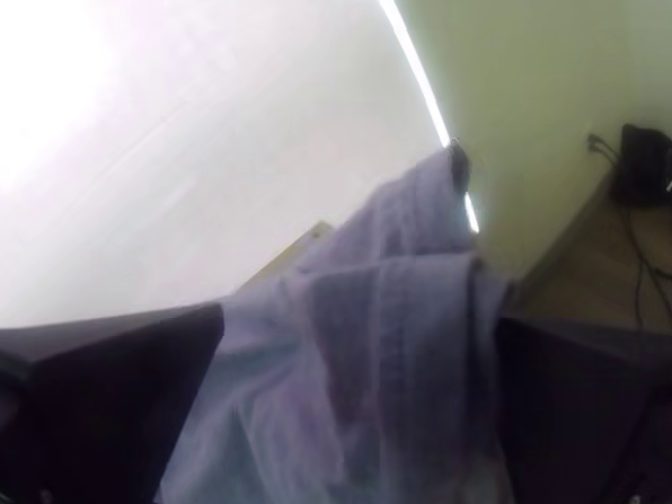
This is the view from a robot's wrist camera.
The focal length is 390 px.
Operator: Depth reading at pixel (215,125)?
Robot: 502 mm
Operator: From the camera, how far is pixel (355,129)?
Robot: 606 mm
Operator: what is distance of pixel (513,45) to the camera
Robot: 686 mm
Operator: Relative to the camera, is pixel (602,135) nearer than pixel (619,492)?
Robot: No
